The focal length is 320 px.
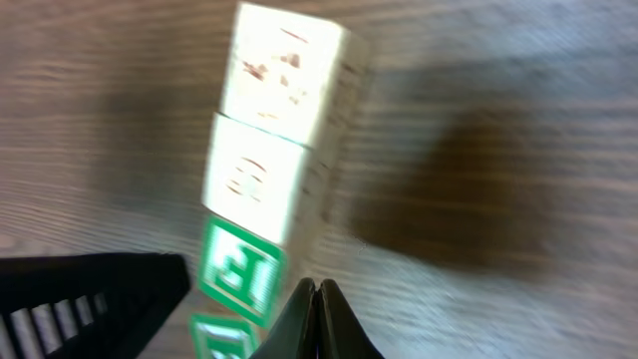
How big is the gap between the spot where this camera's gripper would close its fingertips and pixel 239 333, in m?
0.031

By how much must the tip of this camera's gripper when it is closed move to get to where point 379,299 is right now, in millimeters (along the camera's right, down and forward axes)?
(23, 9, 21)

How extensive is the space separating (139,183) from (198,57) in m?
0.072

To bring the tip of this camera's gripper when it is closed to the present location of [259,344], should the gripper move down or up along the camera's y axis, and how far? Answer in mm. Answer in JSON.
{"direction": "down", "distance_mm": 18}

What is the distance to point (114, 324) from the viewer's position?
4.18 inches

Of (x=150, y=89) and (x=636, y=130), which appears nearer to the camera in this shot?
(x=636, y=130)

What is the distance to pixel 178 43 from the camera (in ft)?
0.435

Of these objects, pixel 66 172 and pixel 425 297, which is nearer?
pixel 425 297

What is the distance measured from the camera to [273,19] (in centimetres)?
8.0

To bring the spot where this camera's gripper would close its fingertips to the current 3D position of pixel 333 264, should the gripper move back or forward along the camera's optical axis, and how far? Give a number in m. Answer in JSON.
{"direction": "forward", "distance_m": 0.026}

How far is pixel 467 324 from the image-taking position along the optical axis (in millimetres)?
104

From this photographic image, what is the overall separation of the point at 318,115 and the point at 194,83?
76 millimetres

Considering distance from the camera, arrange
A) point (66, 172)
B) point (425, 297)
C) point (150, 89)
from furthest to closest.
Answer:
1. point (66, 172)
2. point (150, 89)
3. point (425, 297)

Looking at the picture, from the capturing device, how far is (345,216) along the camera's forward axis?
0.115 metres

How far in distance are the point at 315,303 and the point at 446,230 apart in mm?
48

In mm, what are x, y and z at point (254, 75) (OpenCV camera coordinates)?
(-16, -27, 86)

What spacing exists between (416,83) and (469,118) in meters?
0.018

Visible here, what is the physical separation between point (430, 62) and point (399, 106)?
0.050ft

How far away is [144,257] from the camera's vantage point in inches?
4.39

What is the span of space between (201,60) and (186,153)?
0.131 ft

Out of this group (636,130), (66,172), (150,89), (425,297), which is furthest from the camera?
(66,172)

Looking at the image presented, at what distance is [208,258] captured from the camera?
105 mm

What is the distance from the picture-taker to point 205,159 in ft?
0.452

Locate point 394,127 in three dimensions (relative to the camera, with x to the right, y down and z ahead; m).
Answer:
(0.025, -0.016, 0.102)

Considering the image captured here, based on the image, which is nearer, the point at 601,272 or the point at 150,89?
the point at 601,272

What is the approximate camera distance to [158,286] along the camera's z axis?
0.376 feet

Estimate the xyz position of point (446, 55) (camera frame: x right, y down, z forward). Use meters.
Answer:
(0.037, -0.035, 0.092)
